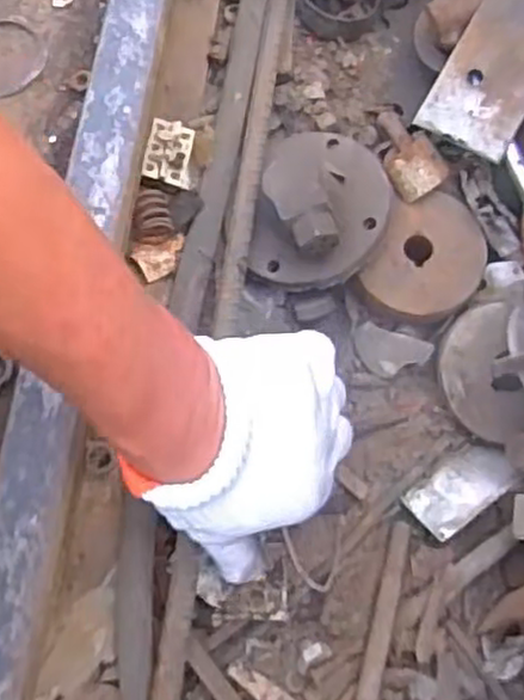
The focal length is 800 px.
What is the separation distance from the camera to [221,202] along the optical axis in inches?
20.68

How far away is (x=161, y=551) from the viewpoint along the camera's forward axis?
0.488m

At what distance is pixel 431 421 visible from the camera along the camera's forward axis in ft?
1.683

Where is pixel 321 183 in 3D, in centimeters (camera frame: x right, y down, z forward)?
(3.6, -10.0, 47.3)

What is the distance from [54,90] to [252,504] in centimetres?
34.5

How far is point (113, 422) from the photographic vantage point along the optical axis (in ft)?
1.126

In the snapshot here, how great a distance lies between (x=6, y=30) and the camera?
1.904ft

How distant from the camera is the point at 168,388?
35.6 centimetres

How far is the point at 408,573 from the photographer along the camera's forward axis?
493mm

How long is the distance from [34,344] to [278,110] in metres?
0.300

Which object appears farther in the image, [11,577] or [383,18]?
[383,18]

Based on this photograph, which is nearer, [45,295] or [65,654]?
[45,295]

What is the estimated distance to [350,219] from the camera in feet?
1.618

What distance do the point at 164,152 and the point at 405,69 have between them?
7.29 inches

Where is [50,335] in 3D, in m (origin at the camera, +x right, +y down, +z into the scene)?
(-0.081, -0.006, 0.309)

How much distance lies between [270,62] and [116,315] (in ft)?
0.910

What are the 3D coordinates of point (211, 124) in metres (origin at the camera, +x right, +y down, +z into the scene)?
(-0.034, -0.152, 0.527)

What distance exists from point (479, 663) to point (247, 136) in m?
0.341

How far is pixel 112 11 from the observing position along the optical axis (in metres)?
0.484

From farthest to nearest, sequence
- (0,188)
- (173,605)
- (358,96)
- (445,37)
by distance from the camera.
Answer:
(358,96)
(445,37)
(173,605)
(0,188)

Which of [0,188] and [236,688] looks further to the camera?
[236,688]

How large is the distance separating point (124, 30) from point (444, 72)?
0.672ft

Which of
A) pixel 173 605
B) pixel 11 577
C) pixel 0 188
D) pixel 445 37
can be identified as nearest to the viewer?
pixel 0 188
